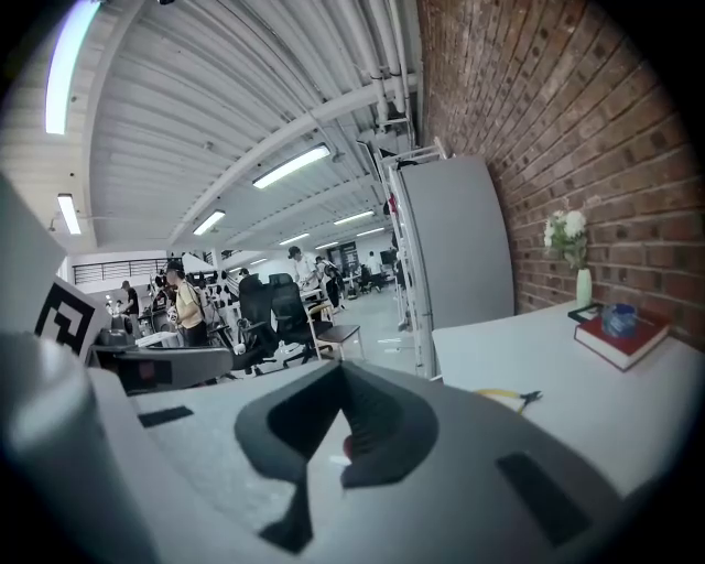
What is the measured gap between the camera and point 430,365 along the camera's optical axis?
2.882ft

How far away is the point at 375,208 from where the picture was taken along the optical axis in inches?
161.73

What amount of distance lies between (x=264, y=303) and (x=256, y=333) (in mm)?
304

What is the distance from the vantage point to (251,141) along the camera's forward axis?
5.253 ft

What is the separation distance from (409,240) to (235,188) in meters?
3.06

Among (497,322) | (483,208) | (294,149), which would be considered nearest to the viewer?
(497,322)

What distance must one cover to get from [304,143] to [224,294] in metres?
3.89

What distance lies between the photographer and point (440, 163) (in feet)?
2.37

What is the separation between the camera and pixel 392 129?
1573 mm

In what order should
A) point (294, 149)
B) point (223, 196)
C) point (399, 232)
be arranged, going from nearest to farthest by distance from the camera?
point (399, 232) < point (294, 149) < point (223, 196)

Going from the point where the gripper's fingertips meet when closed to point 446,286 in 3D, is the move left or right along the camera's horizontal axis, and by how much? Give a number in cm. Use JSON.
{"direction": "right", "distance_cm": 53.3}

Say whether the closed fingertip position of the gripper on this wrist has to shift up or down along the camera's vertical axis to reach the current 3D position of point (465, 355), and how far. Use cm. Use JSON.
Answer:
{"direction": "down", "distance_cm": 12.9}

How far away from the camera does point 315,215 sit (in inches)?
161.85

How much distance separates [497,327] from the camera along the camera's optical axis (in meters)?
0.40

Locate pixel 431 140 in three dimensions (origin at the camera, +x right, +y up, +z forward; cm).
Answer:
(95.1, 159.4, 142.0)

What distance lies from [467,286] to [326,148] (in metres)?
2.07

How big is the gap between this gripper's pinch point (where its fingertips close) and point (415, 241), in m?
0.85

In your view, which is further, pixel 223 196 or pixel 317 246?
pixel 317 246

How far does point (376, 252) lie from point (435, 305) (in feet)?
11.92

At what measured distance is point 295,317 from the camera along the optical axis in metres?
1.98

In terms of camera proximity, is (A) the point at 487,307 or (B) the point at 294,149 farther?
(B) the point at 294,149

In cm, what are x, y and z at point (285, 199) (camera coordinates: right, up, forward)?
(-133.6, 181.6, 334.5)

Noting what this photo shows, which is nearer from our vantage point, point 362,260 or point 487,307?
point 487,307

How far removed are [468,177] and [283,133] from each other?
2.04 m

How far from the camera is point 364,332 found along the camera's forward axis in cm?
247.0

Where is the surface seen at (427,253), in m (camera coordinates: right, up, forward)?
(0.424, 0.148, 0.812)

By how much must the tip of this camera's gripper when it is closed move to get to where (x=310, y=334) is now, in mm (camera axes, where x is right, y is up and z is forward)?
(-365, -479, 1534)
